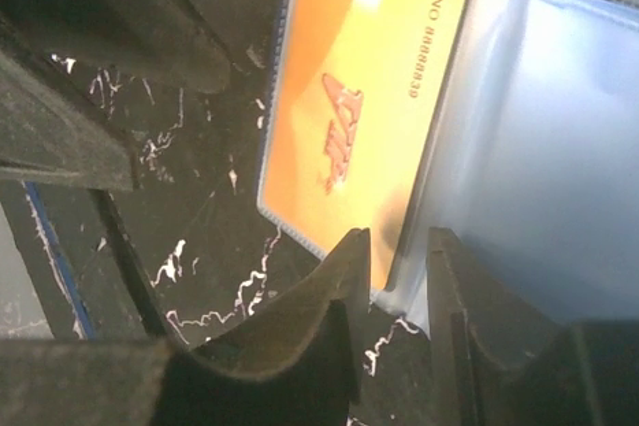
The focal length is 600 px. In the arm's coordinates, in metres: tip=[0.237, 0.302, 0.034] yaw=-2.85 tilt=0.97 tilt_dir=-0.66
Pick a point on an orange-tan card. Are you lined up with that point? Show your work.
Orange-tan card: pixel (378, 6)
Spot straight below the gripper: (396, 227)
Offset right in the picture ≈ -0.003 m
Offset up in the picture ≈ 0.057 m
Picture right, in the arm's axes = (cos(yaw), sin(yaw)) = (cos(-2.85), sin(-2.85)) = (-0.958, -0.287)
Picture up, in the arm's axes = (-sin(yaw), cos(yaw)) = (0.287, -0.958)
Move = offset right · picture right + offset up · picture up = -0.003 · (-0.958, -0.287) + 0.057 · (0.287, -0.958) = (0.019, -0.054) m
Target = tip + move = (0.237, 0.302) + (0.019, -0.054) = (0.256, 0.248) m
Distance to move = √(0.019² + (-0.054)²) = 0.057 m
Lined up (within 0.02 m)? 0.057 ≥ 0.02, so no
